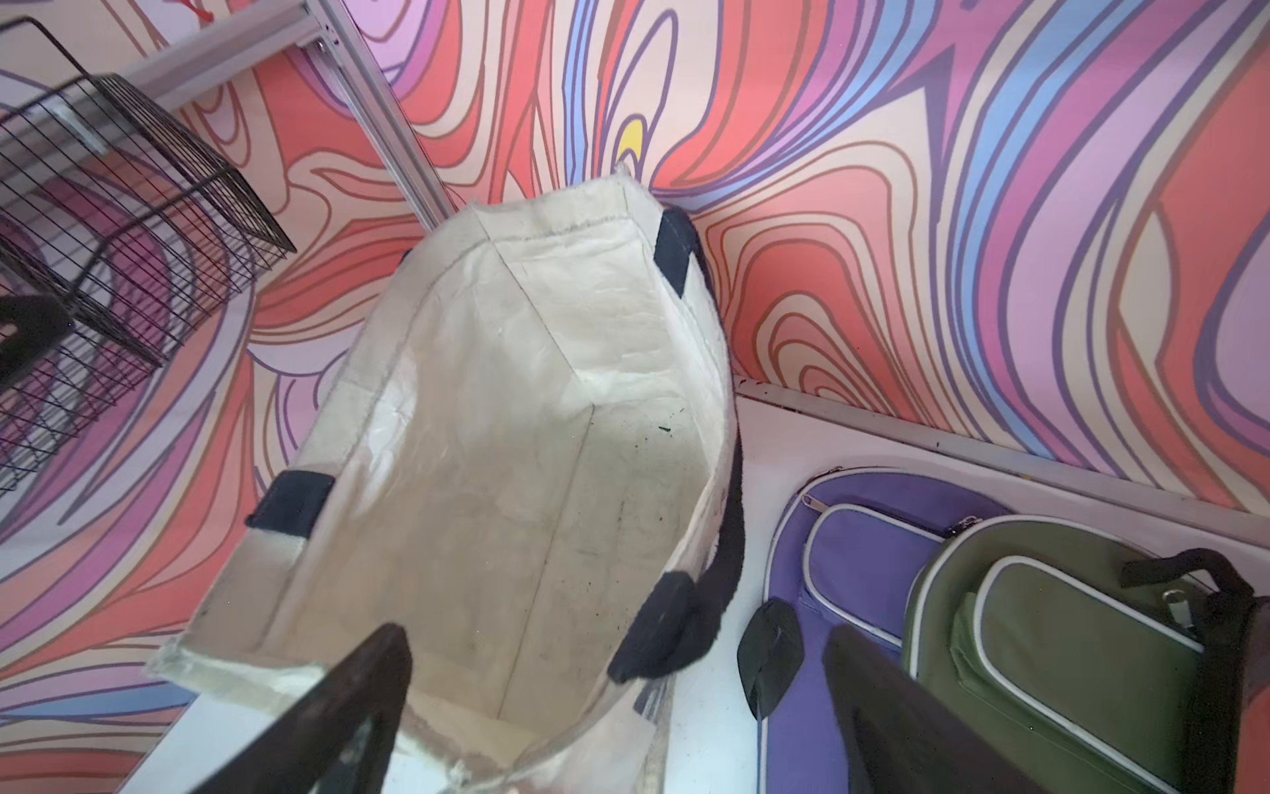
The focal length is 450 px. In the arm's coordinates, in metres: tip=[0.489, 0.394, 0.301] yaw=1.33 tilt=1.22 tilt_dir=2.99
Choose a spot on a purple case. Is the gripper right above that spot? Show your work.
Purple case: at (858, 550)
Going straight down, the gripper lands at: (655, 697)
Error right in the image ≈ 0.119 m
Error up in the image ≈ 0.118 m
Image right, in the arm's axes = (cos(yaw), sin(yaw)) = (cos(1.33), sin(1.33)) = (0.238, 0.971)
Image up, in the arm's axes = (-sin(yaw), cos(yaw)) = (-0.971, 0.238)
Move = error right × image right + error up × image up = 0.119 × (0.238, 0.971) + 0.118 × (-0.971, 0.238) = (-0.086, 0.144) m
Target = tip + move = (0.489, 0.394) + (-0.086, 0.144) = (0.403, 0.538) m
Length of the move = √((-0.086)² + 0.144²) = 0.168 m
Lined up (within 0.02 m)? 0.168 ≥ 0.02, so no
